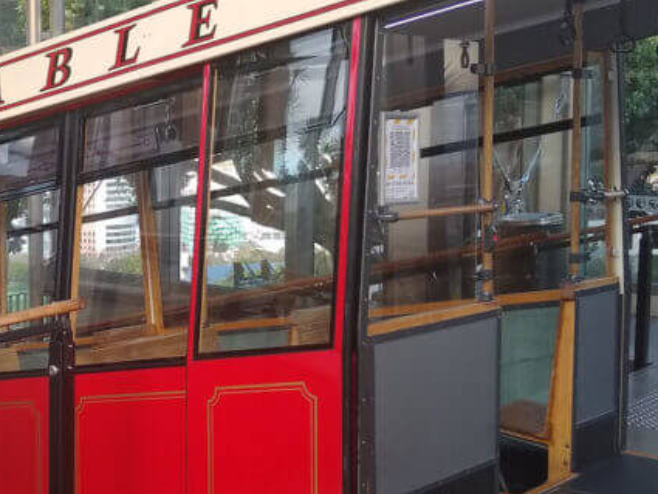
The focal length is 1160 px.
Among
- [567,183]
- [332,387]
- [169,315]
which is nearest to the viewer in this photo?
[332,387]

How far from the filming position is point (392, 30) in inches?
147

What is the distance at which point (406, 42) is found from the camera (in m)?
3.91

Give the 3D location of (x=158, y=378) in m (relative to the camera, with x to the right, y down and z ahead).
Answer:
(-0.61, 0.47, 4.16)

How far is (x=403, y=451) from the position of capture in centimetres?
390

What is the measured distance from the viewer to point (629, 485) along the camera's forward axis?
15.8 feet

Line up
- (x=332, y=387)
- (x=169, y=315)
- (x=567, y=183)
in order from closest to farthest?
(x=332, y=387) < (x=169, y=315) < (x=567, y=183)

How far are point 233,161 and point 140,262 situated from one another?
30.5 inches

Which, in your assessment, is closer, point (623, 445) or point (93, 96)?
point (93, 96)

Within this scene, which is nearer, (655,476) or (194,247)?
(194,247)

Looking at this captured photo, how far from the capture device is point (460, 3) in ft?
12.8

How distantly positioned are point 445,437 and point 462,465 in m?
0.17

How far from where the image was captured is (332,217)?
12.0 feet

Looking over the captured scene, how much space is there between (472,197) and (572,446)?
1150mm

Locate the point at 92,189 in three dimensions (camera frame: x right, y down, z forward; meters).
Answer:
(-0.95, -0.23, 4.58)

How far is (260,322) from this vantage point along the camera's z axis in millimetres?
3834

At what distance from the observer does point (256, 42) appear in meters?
3.81

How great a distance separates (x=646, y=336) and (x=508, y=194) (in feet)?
7.74

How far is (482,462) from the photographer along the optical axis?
14.2ft

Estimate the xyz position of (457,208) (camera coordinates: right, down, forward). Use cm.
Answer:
(47, -14, 435)

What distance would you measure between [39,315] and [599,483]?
7.93 feet

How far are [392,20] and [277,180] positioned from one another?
0.65 meters

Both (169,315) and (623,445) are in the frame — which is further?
(623,445)
